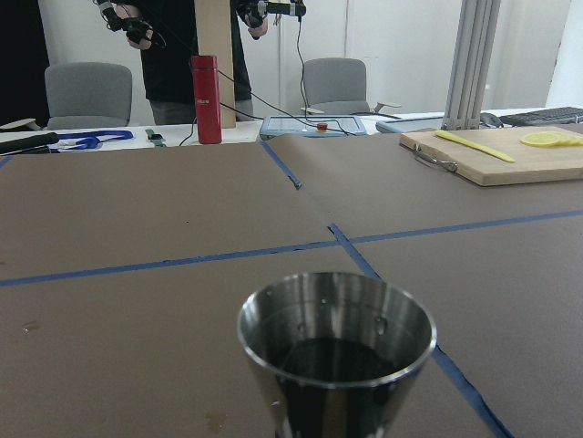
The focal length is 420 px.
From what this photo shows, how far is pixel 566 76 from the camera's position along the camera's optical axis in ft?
7.72

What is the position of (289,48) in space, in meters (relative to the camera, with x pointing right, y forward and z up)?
(-0.017, 2.538, 1.033)

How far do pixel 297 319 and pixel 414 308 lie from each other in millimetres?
55

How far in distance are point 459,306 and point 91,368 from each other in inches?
10.08

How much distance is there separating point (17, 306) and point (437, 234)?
0.37 meters

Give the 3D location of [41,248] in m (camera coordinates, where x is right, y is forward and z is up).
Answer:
(-0.235, 0.396, -0.026)

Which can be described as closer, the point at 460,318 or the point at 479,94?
the point at 460,318

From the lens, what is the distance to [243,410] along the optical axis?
23.0 cm

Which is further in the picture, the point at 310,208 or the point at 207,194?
the point at 207,194

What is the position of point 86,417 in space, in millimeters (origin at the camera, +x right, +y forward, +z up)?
(-110, 225, -105)

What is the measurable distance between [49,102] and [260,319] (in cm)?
228.1

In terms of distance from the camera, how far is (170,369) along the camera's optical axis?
258 mm

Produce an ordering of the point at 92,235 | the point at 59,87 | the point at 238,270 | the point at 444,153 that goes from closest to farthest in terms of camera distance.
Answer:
the point at 238,270 < the point at 92,235 < the point at 444,153 < the point at 59,87

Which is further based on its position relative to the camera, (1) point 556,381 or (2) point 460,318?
(2) point 460,318

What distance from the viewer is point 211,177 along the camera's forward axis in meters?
0.58

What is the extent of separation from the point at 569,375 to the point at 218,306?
0.23 metres

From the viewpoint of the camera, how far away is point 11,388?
0.24 metres

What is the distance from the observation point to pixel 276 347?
0.642 ft

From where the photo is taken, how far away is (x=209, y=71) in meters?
1.07

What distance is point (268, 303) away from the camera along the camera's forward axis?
200mm

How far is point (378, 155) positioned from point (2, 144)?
2.583ft

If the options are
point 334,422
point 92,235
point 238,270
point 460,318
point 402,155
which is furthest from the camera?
point 402,155

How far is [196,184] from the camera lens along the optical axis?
55.5cm
